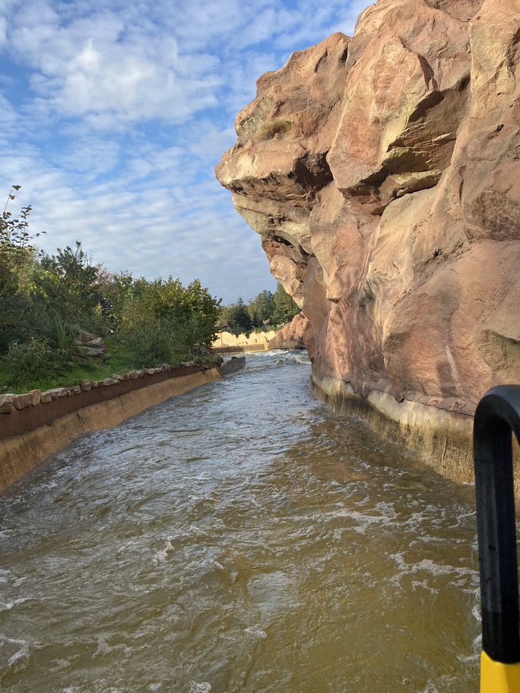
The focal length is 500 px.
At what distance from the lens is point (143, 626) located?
3.22 meters

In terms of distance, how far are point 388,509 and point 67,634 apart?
311 cm

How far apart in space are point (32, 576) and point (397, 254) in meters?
6.20

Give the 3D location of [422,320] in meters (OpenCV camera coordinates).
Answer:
(2.11, -0.34, 6.46)

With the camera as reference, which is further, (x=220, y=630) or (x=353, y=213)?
(x=353, y=213)

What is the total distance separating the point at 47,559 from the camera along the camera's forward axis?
14.3ft

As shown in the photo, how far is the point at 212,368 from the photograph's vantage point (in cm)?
2234

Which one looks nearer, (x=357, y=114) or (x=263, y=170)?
(x=357, y=114)

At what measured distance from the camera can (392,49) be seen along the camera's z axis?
24.4 ft

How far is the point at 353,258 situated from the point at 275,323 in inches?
1927

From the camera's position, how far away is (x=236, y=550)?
4.26 m

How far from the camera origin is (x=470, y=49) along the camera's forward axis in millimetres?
5828

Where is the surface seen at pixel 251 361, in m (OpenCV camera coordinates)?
(-0.60, 1.04, 35.47)

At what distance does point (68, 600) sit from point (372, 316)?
6577mm

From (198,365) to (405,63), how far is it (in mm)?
14920

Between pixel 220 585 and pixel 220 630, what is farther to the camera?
pixel 220 585

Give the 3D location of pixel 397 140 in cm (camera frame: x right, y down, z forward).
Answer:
(206, -311, 748)

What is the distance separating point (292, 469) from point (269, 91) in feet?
34.0

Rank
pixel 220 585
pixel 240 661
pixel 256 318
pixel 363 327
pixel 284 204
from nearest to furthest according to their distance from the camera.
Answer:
pixel 240 661 < pixel 220 585 < pixel 363 327 < pixel 284 204 < pixel 256 318

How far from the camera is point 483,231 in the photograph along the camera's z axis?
17.6 ft

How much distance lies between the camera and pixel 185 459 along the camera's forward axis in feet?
25.5

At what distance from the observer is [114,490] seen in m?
6.32

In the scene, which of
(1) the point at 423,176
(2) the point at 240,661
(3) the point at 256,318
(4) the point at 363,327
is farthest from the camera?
(3) the point at 256,318
